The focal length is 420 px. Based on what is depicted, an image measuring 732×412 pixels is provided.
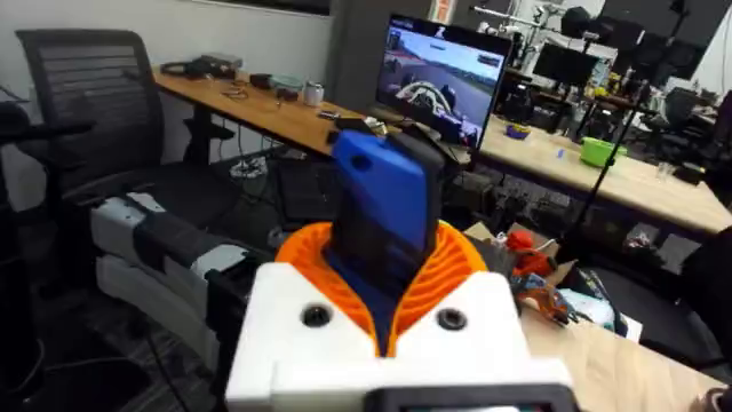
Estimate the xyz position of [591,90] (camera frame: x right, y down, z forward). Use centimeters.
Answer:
(259.6, -127.4, 490.1)

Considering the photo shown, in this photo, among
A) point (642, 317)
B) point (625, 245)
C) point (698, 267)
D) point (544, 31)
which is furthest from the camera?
point (544, 31)

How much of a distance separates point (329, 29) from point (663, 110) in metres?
5.241

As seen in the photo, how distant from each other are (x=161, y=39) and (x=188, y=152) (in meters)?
0.603

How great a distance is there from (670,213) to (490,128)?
1.015m

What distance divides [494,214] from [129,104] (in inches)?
86.34

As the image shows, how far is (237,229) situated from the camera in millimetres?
2271

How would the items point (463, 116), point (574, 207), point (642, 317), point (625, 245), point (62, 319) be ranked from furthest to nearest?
point (574, 207) > point (625, 245) > point (642, 317) > point (62, 319) > point (463, 116)

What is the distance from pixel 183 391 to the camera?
141.3 centimetres

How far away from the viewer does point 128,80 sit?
162.7 centimetres

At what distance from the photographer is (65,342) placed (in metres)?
1.470

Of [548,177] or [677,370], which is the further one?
[548,177]

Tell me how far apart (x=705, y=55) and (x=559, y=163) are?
211.29 inches

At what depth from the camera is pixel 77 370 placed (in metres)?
1.388

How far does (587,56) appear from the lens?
485.3cm

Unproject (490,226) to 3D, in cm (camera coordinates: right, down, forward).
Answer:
(78.1, 17.3, 273.3)

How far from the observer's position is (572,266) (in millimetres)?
1097

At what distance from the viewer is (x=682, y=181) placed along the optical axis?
246.2 centimetres

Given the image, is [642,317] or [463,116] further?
[642,317]

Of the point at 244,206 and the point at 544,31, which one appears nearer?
the point at 244,206

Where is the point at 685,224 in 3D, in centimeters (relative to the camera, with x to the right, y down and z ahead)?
(143.2, 11.5, 189.8)

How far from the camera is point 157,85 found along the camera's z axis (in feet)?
5.844

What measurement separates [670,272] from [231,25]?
2.565m
